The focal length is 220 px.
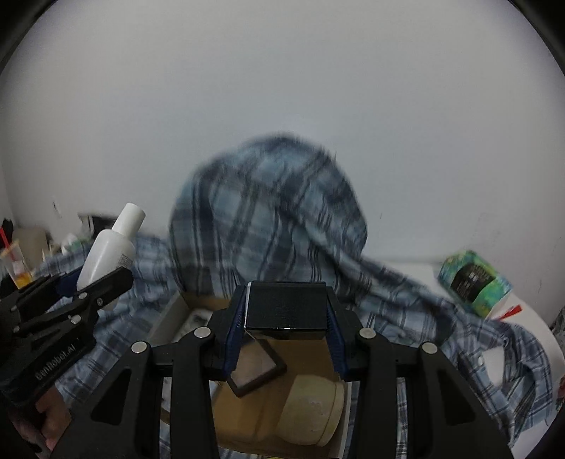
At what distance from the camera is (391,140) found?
0.282 m

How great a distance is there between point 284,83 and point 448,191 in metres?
0.330

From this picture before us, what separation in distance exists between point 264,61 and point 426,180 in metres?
0.323

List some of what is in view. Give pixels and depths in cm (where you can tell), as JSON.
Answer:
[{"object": "black box", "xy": [286, 305], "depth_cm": 10.0}, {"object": "blue plaid cloth", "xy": [268, 212], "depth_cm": 21.9}, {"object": "cream round container", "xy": [311, 410], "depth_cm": 12.8}, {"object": "white counter", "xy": [539, 325]}, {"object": "green patterned packet", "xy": [473, 279]}]

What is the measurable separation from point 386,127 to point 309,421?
14.56 inches

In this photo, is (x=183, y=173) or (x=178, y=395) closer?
(x=178, y=395)

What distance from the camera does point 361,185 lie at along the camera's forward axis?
12.99 inches

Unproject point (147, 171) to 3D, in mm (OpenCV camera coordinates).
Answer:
(-277, -134, 377)

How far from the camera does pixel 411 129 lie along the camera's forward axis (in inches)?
10.39

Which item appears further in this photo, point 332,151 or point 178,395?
point 332,151

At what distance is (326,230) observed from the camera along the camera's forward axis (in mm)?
223

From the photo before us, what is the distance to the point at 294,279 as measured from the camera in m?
0.245

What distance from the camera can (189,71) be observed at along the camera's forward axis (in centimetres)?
26.6

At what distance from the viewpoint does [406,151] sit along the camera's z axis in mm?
285

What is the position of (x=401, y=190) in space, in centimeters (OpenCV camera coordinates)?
(20.2, -7.6, 31.9)

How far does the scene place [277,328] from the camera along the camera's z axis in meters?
0.093

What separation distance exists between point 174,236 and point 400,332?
0.981 feet
